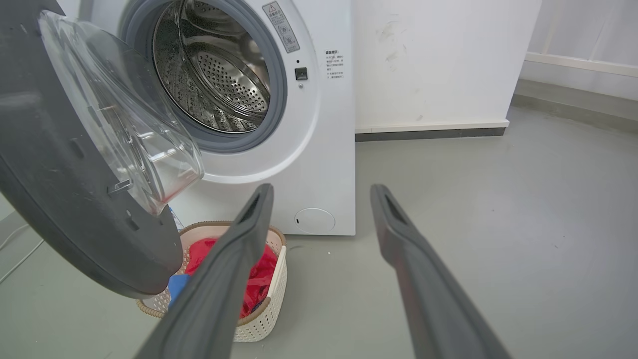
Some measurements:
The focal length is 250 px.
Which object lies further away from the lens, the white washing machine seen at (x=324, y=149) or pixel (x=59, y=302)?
Pixel (x=59, y=302)
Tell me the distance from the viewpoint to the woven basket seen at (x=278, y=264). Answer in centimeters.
49.2 cm
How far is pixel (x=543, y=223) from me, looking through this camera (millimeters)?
691 mm
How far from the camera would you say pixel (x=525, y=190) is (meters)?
0.804 m
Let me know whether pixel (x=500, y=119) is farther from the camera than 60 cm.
Yes
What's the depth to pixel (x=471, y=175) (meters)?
0.898 m
